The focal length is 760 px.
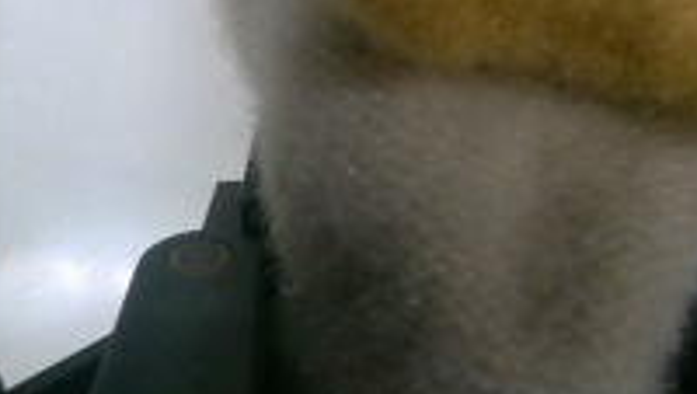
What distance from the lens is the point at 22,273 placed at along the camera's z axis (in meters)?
0.175

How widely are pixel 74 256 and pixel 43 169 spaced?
0.021m

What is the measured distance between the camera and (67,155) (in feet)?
0.563

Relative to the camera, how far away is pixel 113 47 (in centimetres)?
16.9

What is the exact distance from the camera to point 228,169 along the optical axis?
7.06 inches

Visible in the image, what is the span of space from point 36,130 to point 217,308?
11.5 cm

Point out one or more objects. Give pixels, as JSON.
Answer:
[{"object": "plush toy", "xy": [531, 88]}]

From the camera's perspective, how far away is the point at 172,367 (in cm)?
6.4

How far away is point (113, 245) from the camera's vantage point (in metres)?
0.178

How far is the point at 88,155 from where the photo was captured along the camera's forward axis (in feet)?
0.566

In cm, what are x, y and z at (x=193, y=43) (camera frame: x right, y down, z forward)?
(-3.5, -3.5, 17.2)

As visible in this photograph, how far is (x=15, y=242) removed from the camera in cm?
17.3

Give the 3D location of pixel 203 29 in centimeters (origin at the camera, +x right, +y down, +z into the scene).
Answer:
(-3.3, -3.8, 17.2)
